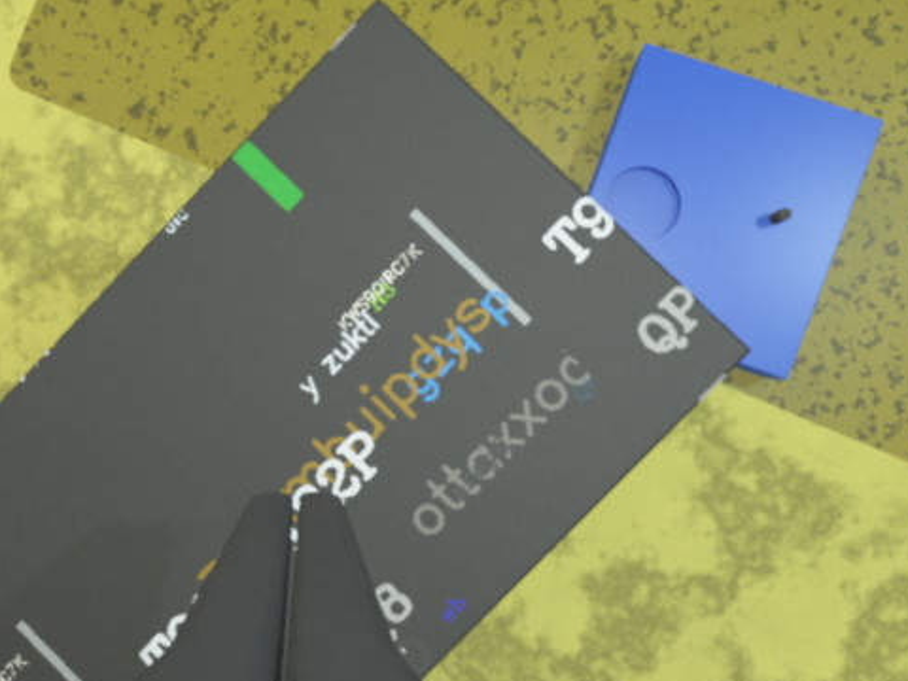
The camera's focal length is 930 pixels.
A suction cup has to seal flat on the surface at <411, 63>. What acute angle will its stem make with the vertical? ~0 deg
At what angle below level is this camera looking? ~89 deg
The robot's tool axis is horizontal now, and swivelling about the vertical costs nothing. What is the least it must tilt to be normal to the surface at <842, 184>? ~90 deg
